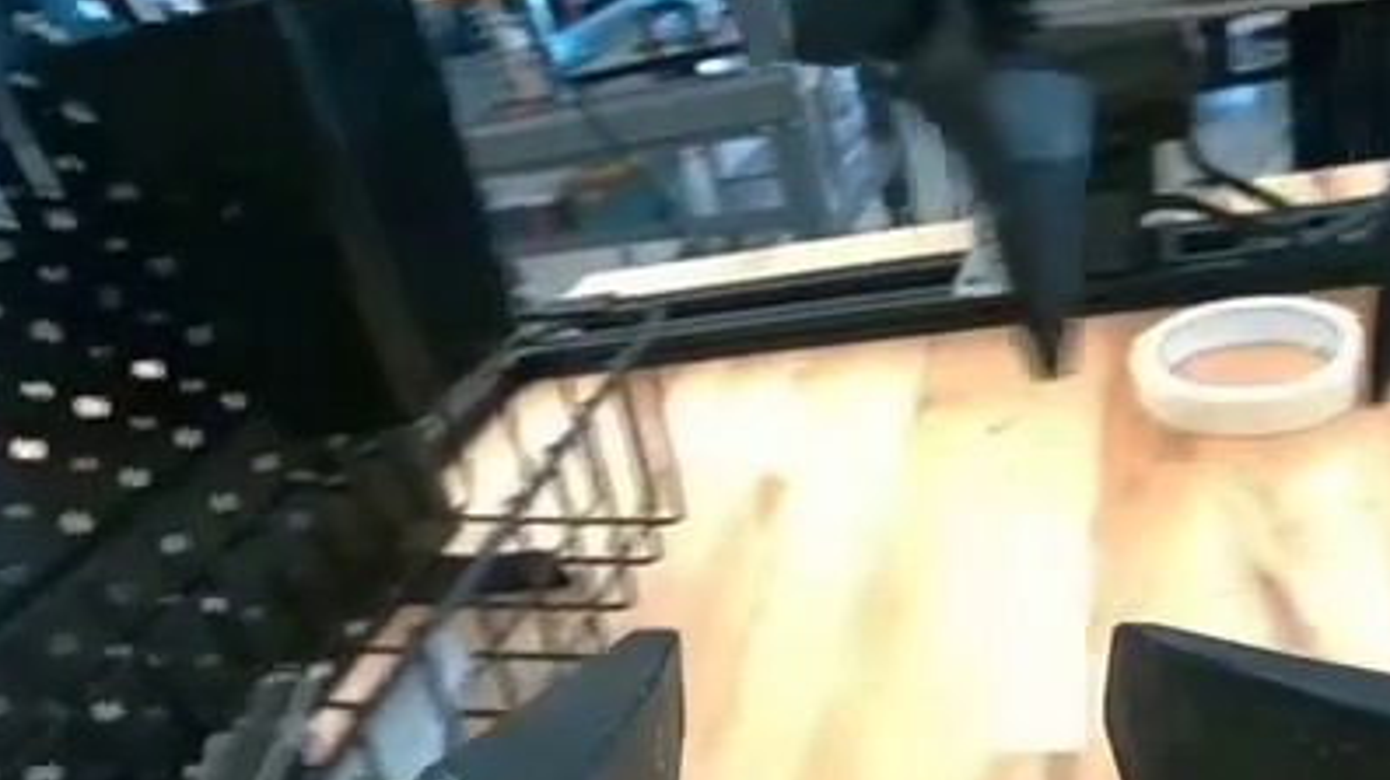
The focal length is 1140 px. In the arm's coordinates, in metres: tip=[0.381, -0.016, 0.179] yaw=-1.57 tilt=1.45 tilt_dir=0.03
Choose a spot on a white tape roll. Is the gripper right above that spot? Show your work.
White tape roll: at (1269, 407)
Spot straight below the gripper: below the picture
Offset right in the picture ≈ 0.141 m
Offset up in the picture ≈ 0.341 m
Picture right, in the arm's axes = (cos(yaw), sin(yaw)) = (cos(-1.57), sin(-1.57)) = (0.001, -1.000)
Picture up, in the arm's axes = (-sin(yaw), cos(yaw)) = (1.000, 0.001)
Move = offset right × picture right + offset up × picture up = 0.141 × (0.001, -1.000) + 0.341 × (1.000, 0.001) = (0.341, -0.141) m
Target = tip + move = (0.381, -0.016) + (0.341, -0.141) = (0.722, -0.157) m
Distance to move = √(0.341² + (-0.141)²) = 0.369 m
Lined up (within 0.02 m)? 0.369 ≥ 0.02, so no
